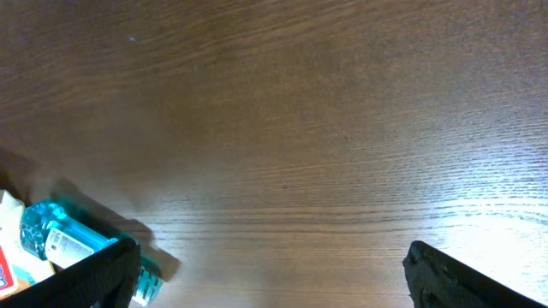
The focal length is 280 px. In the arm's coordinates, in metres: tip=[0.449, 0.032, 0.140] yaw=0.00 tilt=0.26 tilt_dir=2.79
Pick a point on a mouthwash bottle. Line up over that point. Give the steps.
Mouthwash bottle: at (57, 239)
Spot straight below the gripper: (315, 138)
Offset right in the picture: about -0.277 m
Offset up in the picture: about -0.132 m
Picture right, in the arm's axes = (cos(yaw), sin(yaw)) = (cos(0.00), sin(0.00)) = (1.000, 0.000)
Picture up, in the arm's axes = (-sin(yaw), cos(yaw)) = (0.000, 1.000)
Move = offset right * picture right + offset up * picture up = -0.277 * (1.000, 0.000) + (-0.132) * (0.000, 1.000) = (-0.277, -0.132) m
Goal = tip + move = (0.449, 0.032) + (-0.277, -0.132) = (0.172, -0.100) m
Length of the move = sqrt((-0.277)^2 + (-0.132)^2) = 0.307 m
Lined up before the move (within 0.02 m)? 0.307 >= 0.02, so no
